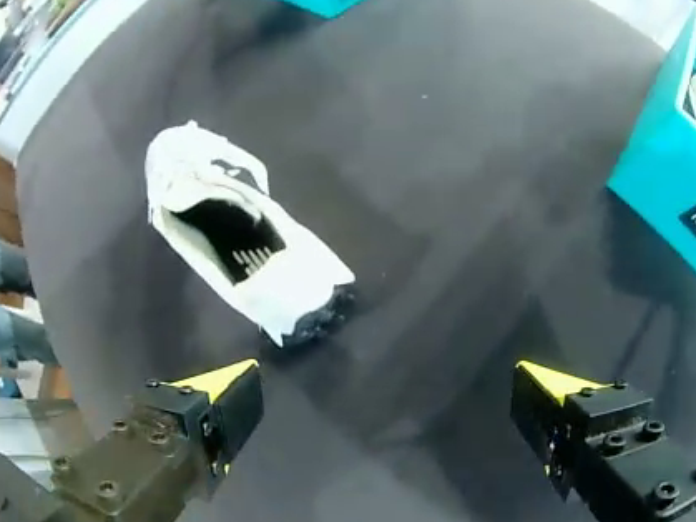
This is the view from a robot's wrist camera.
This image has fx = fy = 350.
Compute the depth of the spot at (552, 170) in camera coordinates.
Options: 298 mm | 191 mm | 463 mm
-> 298 mm
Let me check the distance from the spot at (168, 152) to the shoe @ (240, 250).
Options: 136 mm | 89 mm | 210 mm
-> 136 mm
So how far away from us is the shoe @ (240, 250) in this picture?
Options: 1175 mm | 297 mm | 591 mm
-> 297 mm
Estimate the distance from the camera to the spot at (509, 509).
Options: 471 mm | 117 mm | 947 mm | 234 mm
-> 234 mm
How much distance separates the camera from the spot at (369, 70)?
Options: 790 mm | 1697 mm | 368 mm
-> 368 mm
